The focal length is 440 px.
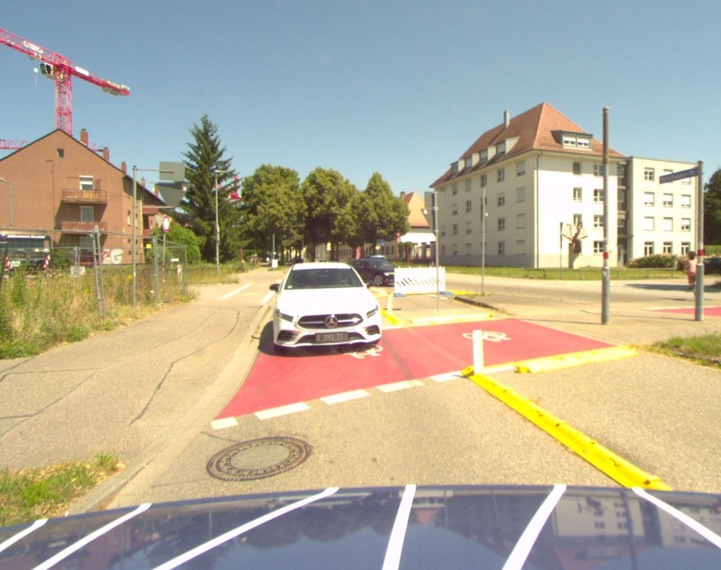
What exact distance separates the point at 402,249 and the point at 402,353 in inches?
2834

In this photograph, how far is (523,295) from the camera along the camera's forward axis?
57.5 feet

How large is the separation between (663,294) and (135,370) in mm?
18977

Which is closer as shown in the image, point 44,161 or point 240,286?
point 240,286

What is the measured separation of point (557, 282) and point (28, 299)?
977 inches

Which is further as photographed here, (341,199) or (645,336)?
(341,199)

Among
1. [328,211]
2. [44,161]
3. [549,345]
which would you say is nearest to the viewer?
[549,345]

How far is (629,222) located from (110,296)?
49.5 m

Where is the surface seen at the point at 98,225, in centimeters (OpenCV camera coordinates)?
(-2283, -536, 4231)

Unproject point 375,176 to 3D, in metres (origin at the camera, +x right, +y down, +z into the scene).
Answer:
(2.09, -12.45, 50.50)

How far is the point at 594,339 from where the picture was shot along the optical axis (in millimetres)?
8013

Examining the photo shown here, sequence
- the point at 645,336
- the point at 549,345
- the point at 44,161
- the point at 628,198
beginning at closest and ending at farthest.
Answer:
the point at 549,345
the point at 645,336
the point at 44,161
the point at 628,198

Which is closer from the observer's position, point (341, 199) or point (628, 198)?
point (628, 198)

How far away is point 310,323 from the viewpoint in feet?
22.7

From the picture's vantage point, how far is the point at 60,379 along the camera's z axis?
667 centimetres

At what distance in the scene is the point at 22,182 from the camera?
41666mm

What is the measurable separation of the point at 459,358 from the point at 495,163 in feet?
145

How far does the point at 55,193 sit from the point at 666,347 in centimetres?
4830

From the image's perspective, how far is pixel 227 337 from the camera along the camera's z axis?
9.41m

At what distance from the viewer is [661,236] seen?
149ft

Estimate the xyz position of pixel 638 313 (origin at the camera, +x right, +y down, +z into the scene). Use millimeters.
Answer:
(7844, 822, 11603)

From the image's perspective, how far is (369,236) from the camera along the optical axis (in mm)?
50501

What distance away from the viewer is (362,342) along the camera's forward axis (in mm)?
7061
